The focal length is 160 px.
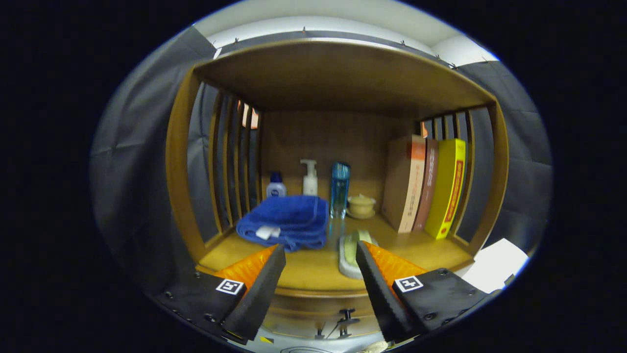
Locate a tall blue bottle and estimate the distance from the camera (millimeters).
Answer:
(340, 189), 458 millimeters

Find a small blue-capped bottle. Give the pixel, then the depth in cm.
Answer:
(276,186), 47.2 cm

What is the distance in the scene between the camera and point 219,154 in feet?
0.922

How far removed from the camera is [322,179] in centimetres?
51.0

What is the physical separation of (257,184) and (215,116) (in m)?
0.294

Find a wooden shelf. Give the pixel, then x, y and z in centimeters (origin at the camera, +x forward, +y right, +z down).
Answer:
(338, 73), at (21.5, 3.6, -21.9)

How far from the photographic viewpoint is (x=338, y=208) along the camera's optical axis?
1.551 ft

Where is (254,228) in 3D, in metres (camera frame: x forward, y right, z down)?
(0.285, -0.123, 0.101)

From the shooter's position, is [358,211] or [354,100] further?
[358,211]

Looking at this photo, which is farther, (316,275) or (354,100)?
(354,100)

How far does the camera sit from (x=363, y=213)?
44.7 centimetres

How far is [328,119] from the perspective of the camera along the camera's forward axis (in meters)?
0.474

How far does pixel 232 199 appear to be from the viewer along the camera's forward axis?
342 millimetres

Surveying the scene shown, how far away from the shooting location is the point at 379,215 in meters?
0.478

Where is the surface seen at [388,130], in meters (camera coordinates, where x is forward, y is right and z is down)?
(0.475, 0.236, -0.202)

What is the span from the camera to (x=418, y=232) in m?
0.351

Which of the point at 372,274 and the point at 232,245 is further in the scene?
the point at 232,245

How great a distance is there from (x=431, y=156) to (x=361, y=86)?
0.826ft

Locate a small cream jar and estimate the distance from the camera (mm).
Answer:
(361, 206), 439 mm

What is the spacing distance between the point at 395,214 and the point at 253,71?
0.499 metres

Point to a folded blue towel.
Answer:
(286, 220)

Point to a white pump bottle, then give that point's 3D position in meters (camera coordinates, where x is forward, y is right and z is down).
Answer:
(309, 179), at (0.474, -0.024, -0.014)

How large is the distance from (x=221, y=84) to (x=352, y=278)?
0.468m
